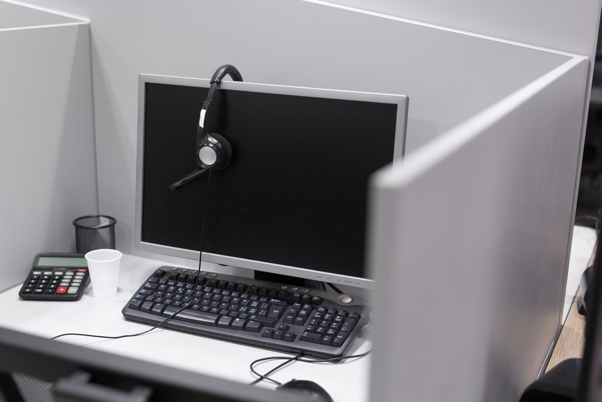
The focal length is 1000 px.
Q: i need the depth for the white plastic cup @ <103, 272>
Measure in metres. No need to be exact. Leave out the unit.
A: 1.8
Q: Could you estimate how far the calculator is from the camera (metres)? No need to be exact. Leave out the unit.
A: 1.8
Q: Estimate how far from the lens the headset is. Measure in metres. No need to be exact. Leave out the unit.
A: 1.7
